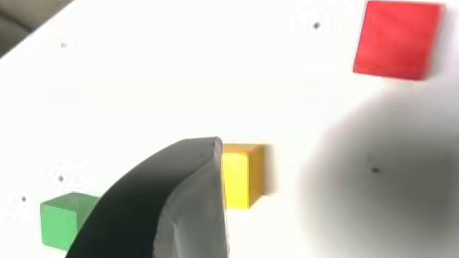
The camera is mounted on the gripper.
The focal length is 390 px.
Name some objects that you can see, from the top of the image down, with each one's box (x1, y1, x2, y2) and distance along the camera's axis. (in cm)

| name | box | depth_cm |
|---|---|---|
| red cube | [354, 1, 444, 80] | 21.2 |
| yellow cube | [222, 144, 266, 209] | 26.5 |
| green cube | [40, 193, 98, 250] | 33.1 |

